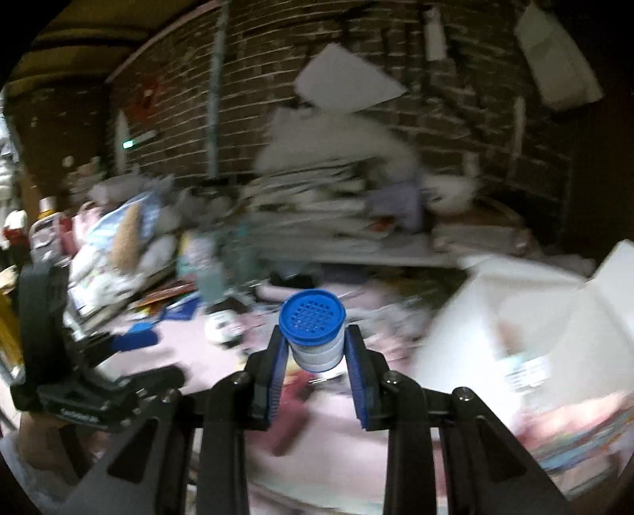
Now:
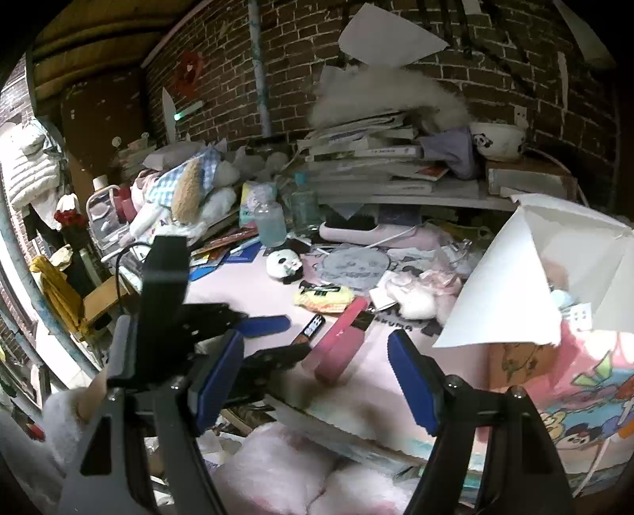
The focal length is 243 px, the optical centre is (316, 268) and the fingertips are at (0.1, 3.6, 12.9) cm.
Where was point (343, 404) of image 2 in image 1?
[293, 474]
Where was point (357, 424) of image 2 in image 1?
[310, 491]
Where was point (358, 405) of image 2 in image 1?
[309, 474]
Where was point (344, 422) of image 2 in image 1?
[297, 491]
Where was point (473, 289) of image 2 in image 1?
[427, 359]
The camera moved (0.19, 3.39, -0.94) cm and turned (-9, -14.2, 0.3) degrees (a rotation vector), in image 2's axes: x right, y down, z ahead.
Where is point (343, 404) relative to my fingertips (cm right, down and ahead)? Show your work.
In image 1: (293, 474)
Lens distortion: too large to triangulate
Depth by eye ≈ 17.9 cm
Right of the camera ≈ 2.3 cm
Down from the camera ≈ 11.4 cm
From the fingertips = (right, down, depth) - fingertips = (2.3, 11.4, 17.9) - (0.1, 3.6, 12.9) = (2.2, 7.8, 5.0) cm
Between the fingers? no
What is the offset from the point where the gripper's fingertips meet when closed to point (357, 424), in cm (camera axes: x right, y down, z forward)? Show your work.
In image 1: (310, 491)
Lens distortion: too large to triangulate
Depth by eye ≈ 16.2 cm
Right of the camera ≈ 3.2 cm
Down from the camera ≈ 12.4 cm
From the fingertips = (right, down, depth) - fingertips = (3.2, 12.4, 16.2) - (0.1, 3.6, 12.9) = (3.1, 8.8, 3.3) cm
Between the fingers? no
